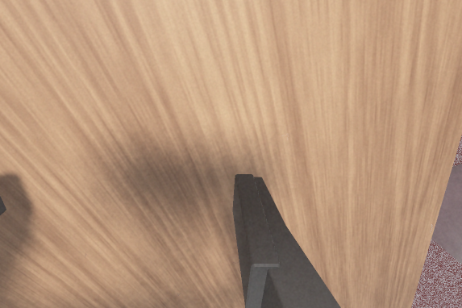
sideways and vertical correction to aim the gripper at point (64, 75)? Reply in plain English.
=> To line the gripper up with point (64, 75), it should move 0.018 metres to the left and 0.041 metres up.
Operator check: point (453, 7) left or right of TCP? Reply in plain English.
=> In this image, point (453, 7) sits on the gripper's right.
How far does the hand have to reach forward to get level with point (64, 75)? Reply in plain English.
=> The remaining forward travel before the fingers are even with point (64, 75) is 0.017 metres.
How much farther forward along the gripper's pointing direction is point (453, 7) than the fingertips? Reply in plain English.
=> In the gripper's forward direction, the gap from the tips to point (453, 7) measures 0.043 metres.
